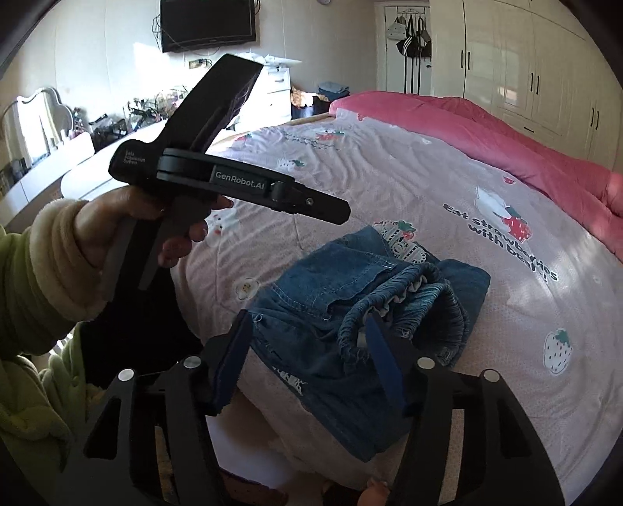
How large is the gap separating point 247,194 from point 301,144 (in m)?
0.591

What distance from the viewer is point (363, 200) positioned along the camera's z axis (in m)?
0.408

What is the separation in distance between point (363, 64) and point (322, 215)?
349.5cm

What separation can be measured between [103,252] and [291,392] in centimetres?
20.6

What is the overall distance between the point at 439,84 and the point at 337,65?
1215 mm

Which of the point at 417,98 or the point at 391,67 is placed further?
the point at 391,67

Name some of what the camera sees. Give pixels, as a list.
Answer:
- white wardrobe (525, 70)
- black TV (208, 23)

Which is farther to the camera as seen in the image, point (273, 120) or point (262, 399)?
point (273, 120)

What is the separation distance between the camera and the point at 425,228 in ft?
1.116

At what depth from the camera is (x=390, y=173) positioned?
48.0 centimetres

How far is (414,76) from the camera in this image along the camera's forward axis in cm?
238.5

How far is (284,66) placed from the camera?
1391mm

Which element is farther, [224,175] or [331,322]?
[331,322]

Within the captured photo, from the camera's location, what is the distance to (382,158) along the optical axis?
543 millimetres

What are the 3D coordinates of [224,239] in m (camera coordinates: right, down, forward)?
(-0.128, -0.027, 0.344)

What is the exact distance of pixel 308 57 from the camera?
6.064 ft

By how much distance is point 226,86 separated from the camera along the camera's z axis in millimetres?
120

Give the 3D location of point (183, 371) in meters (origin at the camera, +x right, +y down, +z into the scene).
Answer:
(-0.043, 0.039, 0.066)
